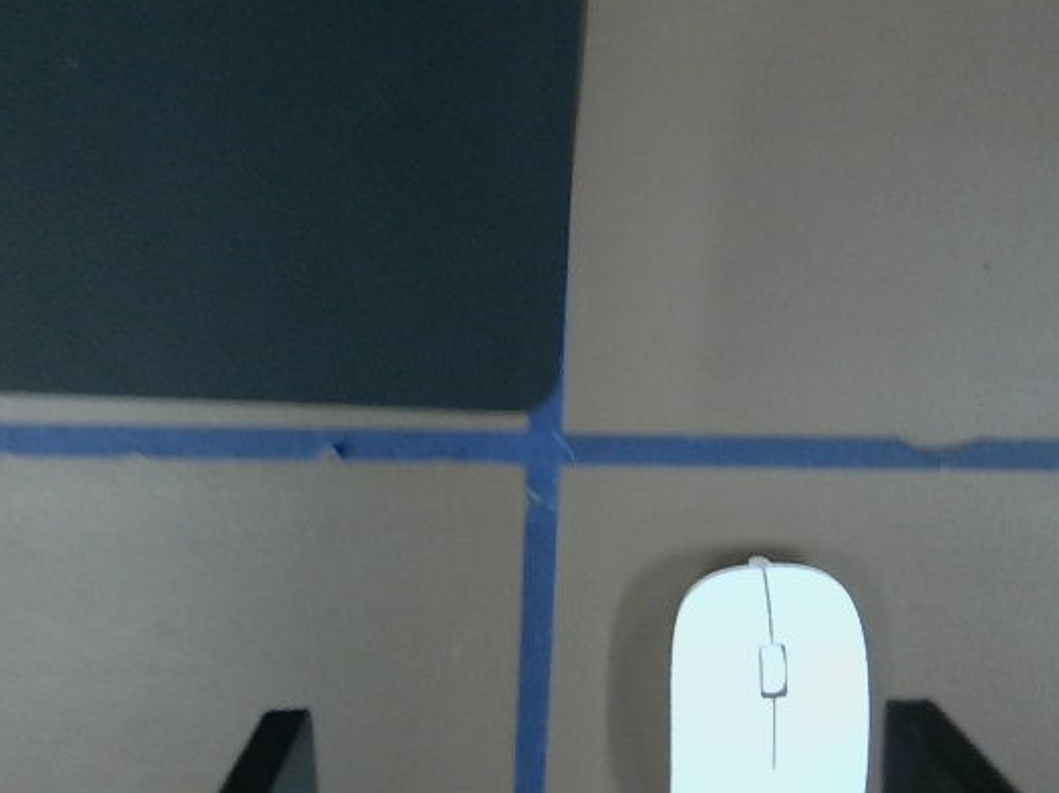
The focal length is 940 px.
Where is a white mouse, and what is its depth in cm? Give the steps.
Pixel: (768, 643)
Edge pixels: (671, 715), (868, 715)
Size in the image = 868 - 671 = 197 px
True size ≈ 5.7 cm
Depth = focal length · true size / size in the image = 940 · 5.7 / 197 = 27.2 cm
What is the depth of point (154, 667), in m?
0.28
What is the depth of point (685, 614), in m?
0.27
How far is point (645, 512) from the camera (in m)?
0.28
